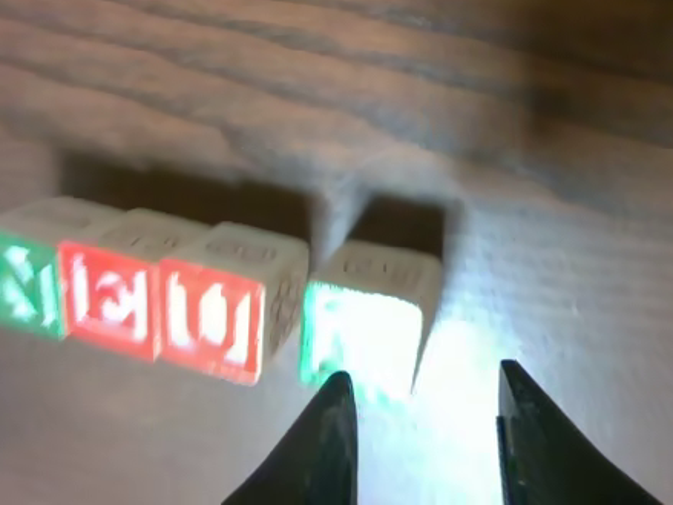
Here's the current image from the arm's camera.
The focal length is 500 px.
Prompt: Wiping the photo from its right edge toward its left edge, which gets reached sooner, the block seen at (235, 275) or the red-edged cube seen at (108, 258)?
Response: the block

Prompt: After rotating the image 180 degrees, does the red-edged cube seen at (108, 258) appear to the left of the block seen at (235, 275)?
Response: no

